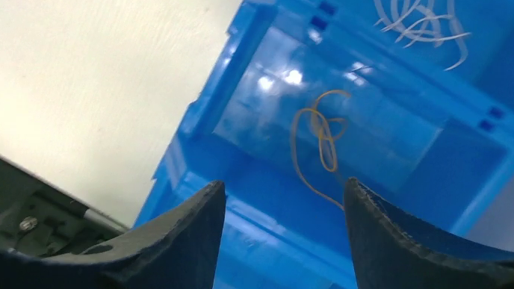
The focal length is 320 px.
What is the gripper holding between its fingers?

Nothing that can be seen

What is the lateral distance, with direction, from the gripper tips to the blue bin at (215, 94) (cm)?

left: 6.0 centimetres

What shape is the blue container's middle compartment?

It is roughly rectangular, with straight sides.

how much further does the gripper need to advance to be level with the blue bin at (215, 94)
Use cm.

about 14.2 centimetres

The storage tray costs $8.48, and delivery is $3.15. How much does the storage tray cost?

$8.48

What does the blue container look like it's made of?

It seems to be made of shiny plastic.

